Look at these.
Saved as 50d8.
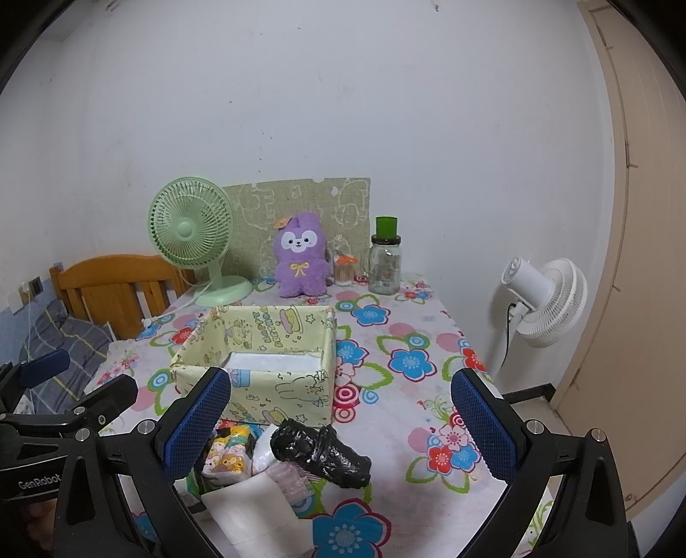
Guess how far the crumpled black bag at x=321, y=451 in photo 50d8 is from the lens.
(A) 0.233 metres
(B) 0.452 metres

(A)

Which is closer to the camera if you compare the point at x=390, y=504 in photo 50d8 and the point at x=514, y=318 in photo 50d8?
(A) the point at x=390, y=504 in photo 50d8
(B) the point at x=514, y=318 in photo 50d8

(A)

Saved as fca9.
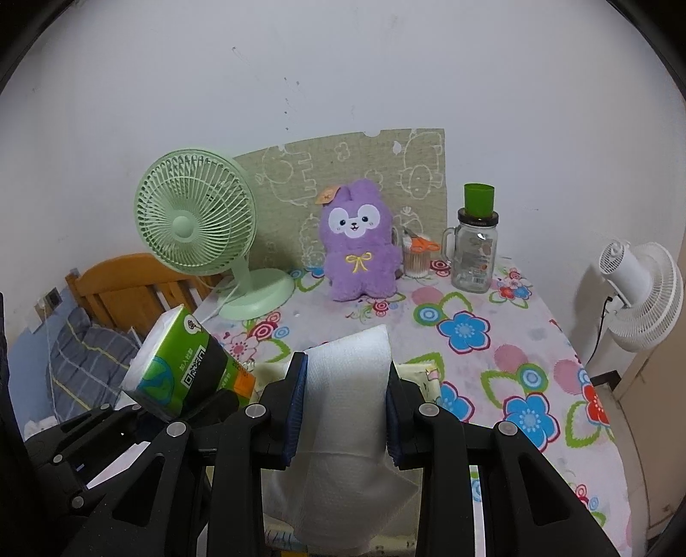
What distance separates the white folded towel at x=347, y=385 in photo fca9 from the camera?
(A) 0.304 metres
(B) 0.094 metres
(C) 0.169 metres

(B)

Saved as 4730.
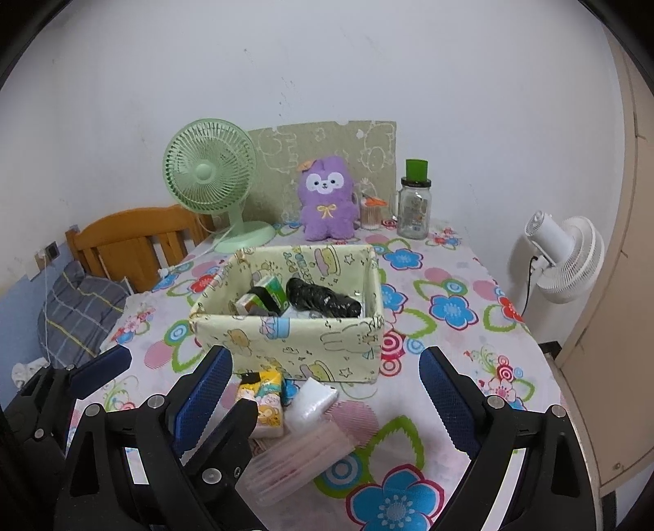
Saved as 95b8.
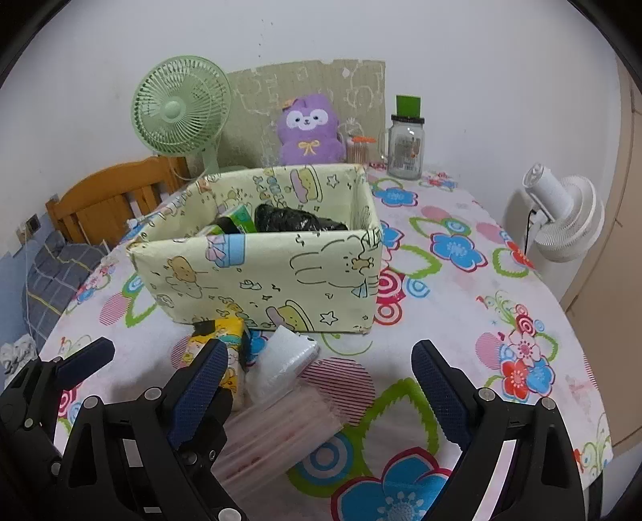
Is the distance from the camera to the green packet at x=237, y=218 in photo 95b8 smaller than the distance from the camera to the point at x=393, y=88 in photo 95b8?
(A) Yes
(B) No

(A)

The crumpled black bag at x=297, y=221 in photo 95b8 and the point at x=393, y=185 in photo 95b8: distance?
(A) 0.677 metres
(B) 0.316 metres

(B)

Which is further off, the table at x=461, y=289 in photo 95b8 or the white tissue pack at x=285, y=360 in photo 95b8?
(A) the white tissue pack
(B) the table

(B)

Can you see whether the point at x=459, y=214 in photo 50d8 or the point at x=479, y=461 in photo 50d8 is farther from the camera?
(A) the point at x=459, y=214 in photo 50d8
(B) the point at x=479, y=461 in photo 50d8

(A)

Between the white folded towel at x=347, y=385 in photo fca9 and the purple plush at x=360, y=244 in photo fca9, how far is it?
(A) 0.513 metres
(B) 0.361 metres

(B)

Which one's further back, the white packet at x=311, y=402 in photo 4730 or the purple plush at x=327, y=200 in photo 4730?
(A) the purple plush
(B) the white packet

(A)

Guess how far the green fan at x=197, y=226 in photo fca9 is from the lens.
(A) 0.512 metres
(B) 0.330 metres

(B)

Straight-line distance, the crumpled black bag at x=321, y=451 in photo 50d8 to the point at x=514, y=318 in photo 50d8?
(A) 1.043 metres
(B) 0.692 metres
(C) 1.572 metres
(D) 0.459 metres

(B)

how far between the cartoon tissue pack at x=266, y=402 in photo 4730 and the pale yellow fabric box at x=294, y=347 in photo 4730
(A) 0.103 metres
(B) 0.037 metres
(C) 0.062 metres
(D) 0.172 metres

(C)

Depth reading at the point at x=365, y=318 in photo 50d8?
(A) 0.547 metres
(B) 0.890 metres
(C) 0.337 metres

(A)

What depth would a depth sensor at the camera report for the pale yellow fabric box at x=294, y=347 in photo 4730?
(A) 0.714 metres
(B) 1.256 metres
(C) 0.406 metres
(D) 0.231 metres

(D)

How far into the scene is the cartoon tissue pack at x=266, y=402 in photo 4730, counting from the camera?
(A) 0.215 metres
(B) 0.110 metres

(A)

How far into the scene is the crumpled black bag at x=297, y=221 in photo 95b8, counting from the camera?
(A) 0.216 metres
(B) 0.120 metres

(A)

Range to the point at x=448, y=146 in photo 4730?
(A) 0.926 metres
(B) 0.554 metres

(B)

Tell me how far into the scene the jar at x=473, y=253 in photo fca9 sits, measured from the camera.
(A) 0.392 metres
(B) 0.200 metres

(A)

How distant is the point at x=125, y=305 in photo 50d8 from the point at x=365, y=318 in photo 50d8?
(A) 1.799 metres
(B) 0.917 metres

(B)

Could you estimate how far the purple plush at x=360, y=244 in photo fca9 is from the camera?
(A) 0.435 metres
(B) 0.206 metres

(A)

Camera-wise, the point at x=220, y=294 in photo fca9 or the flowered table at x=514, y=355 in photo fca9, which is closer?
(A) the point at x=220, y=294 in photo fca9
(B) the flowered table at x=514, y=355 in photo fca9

(B)

